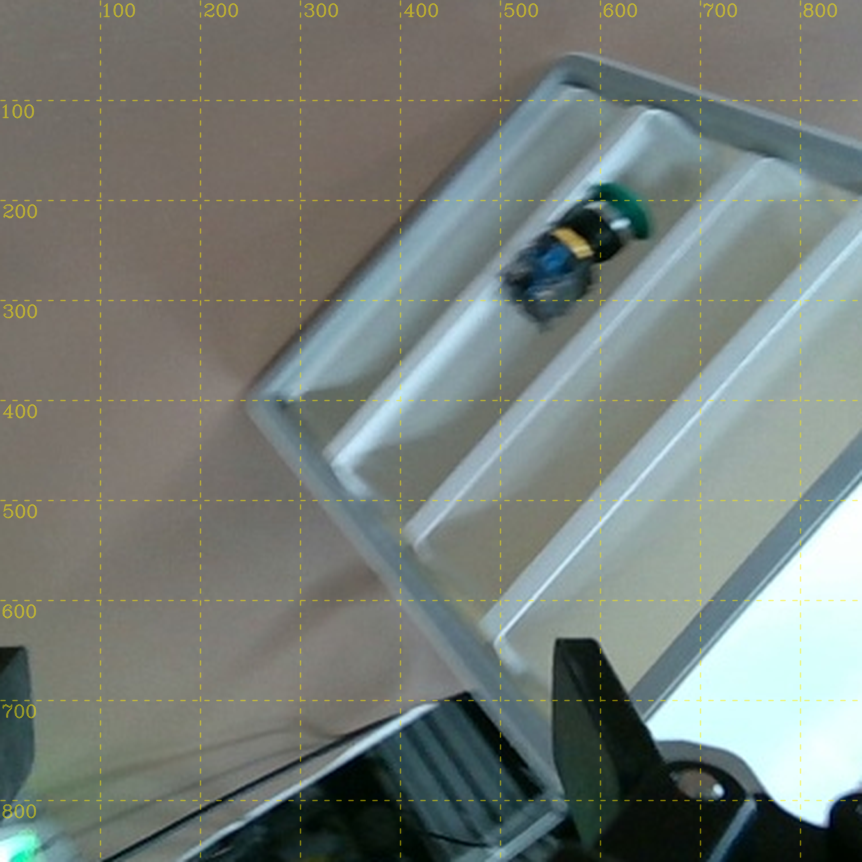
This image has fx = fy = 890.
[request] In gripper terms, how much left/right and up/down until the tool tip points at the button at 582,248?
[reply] 4.9 in right and 3.0 in up, then it's aligned.
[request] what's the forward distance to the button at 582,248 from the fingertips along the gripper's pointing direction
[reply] Estimated 11.4 in.
